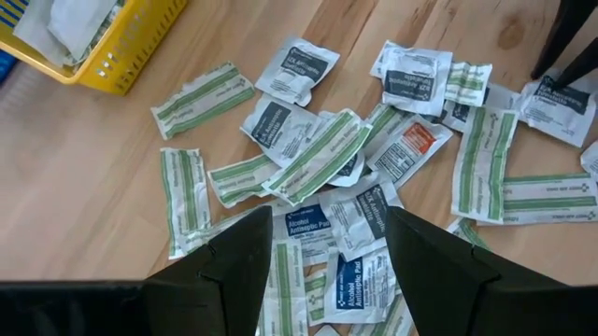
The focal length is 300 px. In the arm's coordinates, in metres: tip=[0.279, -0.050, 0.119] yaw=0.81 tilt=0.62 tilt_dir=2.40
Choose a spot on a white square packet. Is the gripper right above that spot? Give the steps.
White square packet: pixel (302, 63)
Going straight down, the gripper lands at: (318, 238)
Gap right in the image ≈ -0.010 m
Gap up in the image ≈ 0.140 m
Image right, in the arm's axes = (cos(yaw), sin(yaw)) = (cos(0.81), sin(0.81)) = (0.689, 0.724)
Image up, in the arm's axes = (-sin(yaw), cos(yaw)) = (-0.724, 0.689)
Move = gap right × image right + gap up × image up = -0.010 × (0.689, 0.724) + 0.140 × (-0.724, 0.689) = (-0.108, 0.089) m
Goal = tip + move = (0.279, -0.050) + (-0.108, 0.089) = (0.171, 0.039) m
Distance to move = √((-0.108)² + 0.089²) = 0.140 m
Lined up (within 0.02 m)? 0.140 ≥ 0.02, so no
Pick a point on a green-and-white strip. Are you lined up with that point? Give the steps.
Green-and-white strip: pixel (220, 89)
Going straight down, the gripper lands at: (318, 238)
Gap right in the image ≈ -0.078 m
Gap up in the image ≈ 0.121 m
Image right, in the arm's axes = (cos(yaw), sin(yaw)) = (cos(0.81), sin(0.81)) = (0.689, 0.724)
Image up, in the arm's axes = (-sin(yaw), cos(yaw)) = (-0.724, 0.689)
Move = gap right × image right + gap up × image up = -0.078 × (0.689, 0.724) + 0.121 × (-0.724, 0.689) = (-0.141, 0.027) m
Goal = tip + move = (0.279, -0.050) + (-0.141, 0.027) = (0.138, -0.023) m
Distance to move = √((-0.141)² + 0.027²) = 0.144 m
Lined up (within 0.02 m)? 0.144 ≥ 0.02, so no
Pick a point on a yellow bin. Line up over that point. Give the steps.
Yellow bin: pixel (110, 68)
Going straight down, the gripper lands at: (318, 238)
Gap right in the image ≈ -0.154 m
Gap up in the image ≈ 0.124 m
Image right, in the arm's axes = (cos(yaw), sin(yaw)) = (cos(0.81), sin(0.81)) = (0.689, 0.724)
Image up, in the arm's axes = (-sin(yaw), cos(yaw)) = (-0.724, 0.689)
Move = gap right × image right + gap up × image up = -0.154 × (0.689, 0.724) + 0.124 × (-0.724, 0.689) = (-0.196, -0.026) m
Goal = tip + move = (0.279, -0.050) + (-0.196, -0.026) = (0.083, -0.076) m
Distance to move = √((-0.196)² + (-0.026)²) = 0.198 m
Lined up already (within 0.02 m)? 0.198 ≥ 0.02, so no
